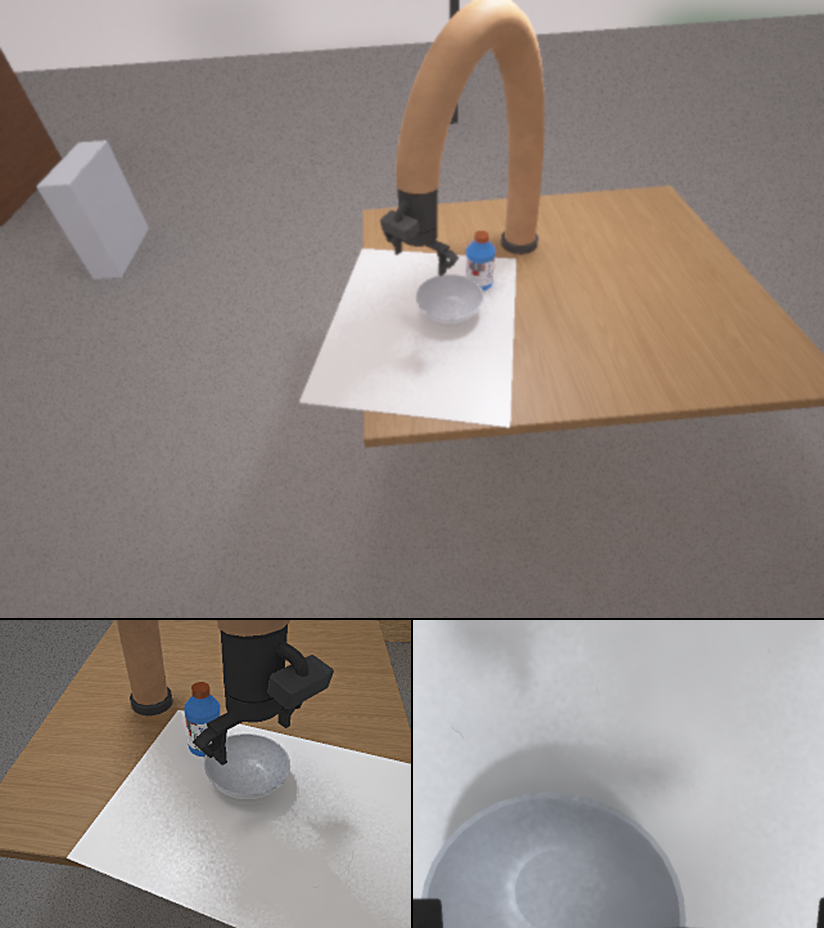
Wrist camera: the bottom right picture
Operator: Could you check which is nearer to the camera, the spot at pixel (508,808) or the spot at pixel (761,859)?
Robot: the spot at pixel (508,808)
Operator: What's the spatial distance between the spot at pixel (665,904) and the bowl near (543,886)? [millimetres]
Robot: 77 mm
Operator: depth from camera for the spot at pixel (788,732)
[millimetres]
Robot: 253 mm
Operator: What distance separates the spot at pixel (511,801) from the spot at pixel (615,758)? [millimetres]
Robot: 73 mm
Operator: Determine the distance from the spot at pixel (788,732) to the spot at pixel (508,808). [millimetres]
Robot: 170 mm
